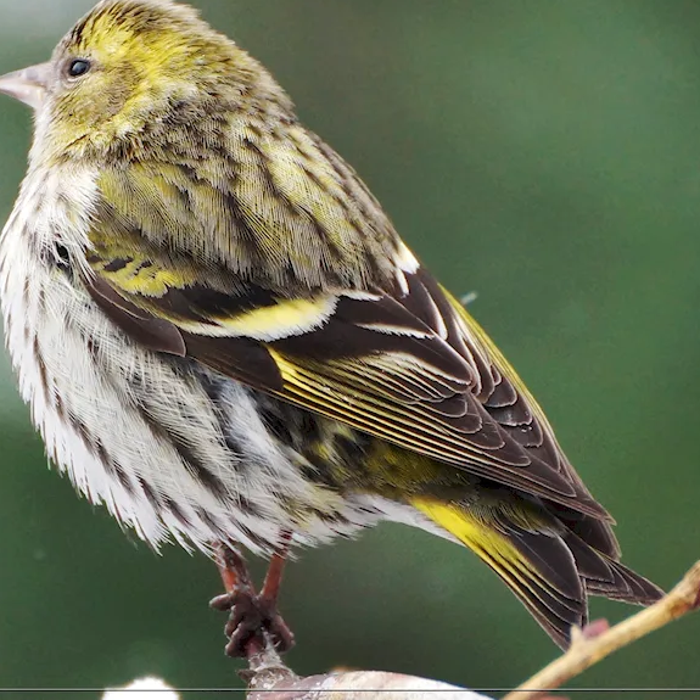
depth of the bird seen at (x=261, y=336)
[m] 0.243 metres
depth of the spot at pixel (x=359, y=240)
[m] 0.257 metres
depth of the spot at pixel (x=146, y=519)
[m] 0.265 metres
